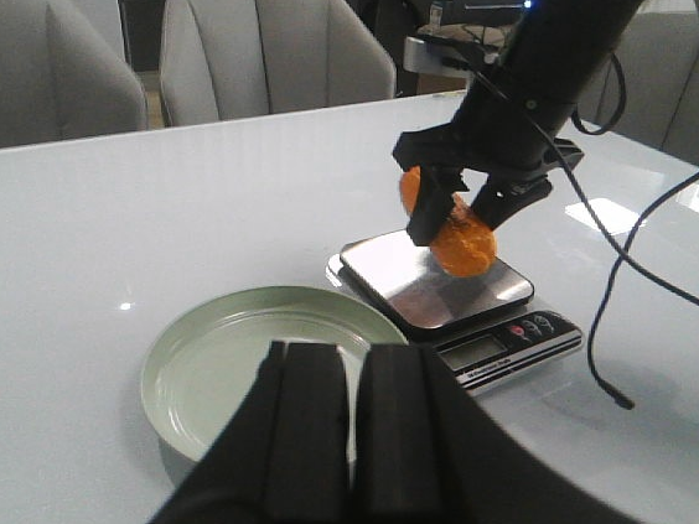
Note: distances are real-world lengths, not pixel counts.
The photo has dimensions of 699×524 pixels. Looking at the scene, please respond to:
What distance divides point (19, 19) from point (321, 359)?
1.125 metres

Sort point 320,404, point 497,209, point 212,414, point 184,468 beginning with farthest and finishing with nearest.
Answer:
point 497,209 > point 212,414 > point 184,468 > point 320,404

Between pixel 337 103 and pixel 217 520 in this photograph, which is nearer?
pixel 217 520

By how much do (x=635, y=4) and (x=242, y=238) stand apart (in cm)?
43.4

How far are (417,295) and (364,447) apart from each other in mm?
430

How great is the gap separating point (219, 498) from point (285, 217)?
0.632m

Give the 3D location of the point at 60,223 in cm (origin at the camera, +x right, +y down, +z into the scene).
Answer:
(-31.0, -4.1, 65.8)

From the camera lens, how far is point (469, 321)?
49.4 centimetres

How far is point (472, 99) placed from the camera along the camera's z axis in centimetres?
40.2

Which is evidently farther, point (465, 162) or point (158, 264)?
point (158, 264)

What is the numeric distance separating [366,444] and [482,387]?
0.382 metres

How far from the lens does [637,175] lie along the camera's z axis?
0.857 metres

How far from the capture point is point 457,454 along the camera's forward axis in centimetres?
7.6

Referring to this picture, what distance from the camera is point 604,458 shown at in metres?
0.430

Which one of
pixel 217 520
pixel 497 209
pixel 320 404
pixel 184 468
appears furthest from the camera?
pixel 497 209

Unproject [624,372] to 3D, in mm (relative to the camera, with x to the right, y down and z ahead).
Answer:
(227, 91, 507)

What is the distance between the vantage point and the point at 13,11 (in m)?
0.997

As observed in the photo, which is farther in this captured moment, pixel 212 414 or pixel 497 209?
pixel 497 209

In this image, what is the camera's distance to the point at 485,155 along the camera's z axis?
0.403m

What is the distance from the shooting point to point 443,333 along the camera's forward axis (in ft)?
1.586

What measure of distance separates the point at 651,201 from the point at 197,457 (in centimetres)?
66.5

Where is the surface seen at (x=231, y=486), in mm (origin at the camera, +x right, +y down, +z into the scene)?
(-14, 26, 72)

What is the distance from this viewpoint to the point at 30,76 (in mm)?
1017
